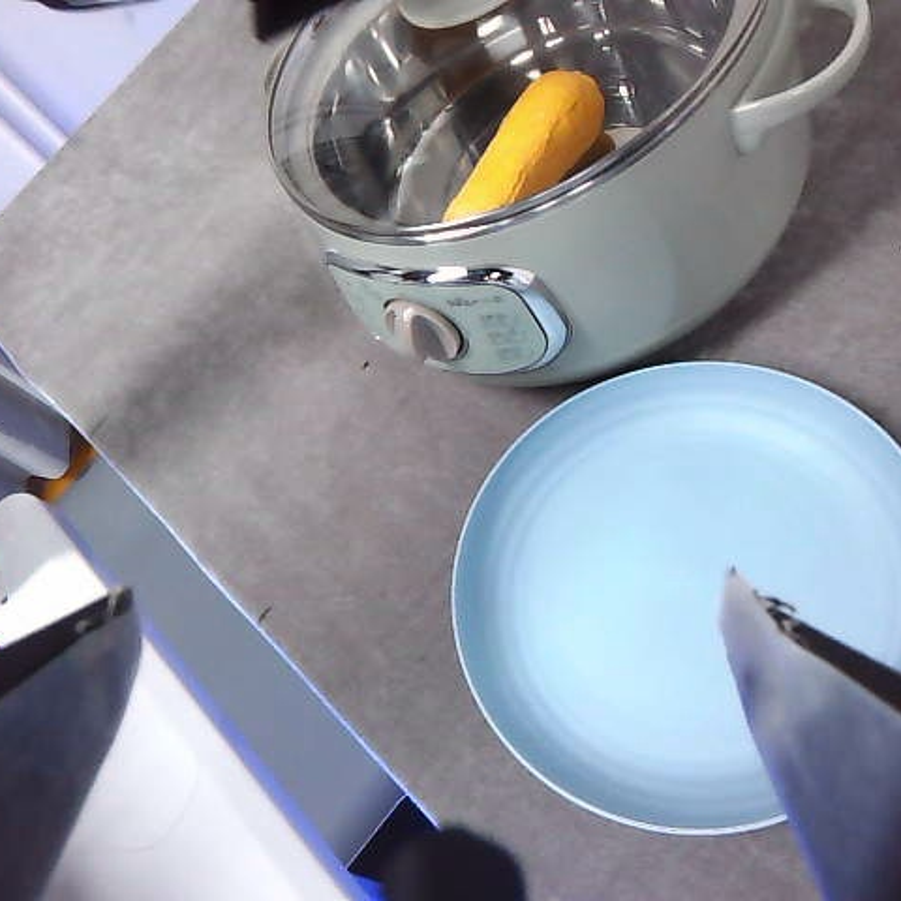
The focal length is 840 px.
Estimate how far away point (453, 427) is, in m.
0.462
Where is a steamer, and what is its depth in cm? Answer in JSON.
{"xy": [612, 246], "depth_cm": 34.2}
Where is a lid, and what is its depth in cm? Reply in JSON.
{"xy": [389, 113], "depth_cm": 47.1}
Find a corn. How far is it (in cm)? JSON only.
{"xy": [528, 141], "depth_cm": 41.8}
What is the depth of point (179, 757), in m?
0.438
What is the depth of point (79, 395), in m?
0.607
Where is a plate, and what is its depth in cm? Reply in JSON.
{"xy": [706, 592], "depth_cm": 35.9}
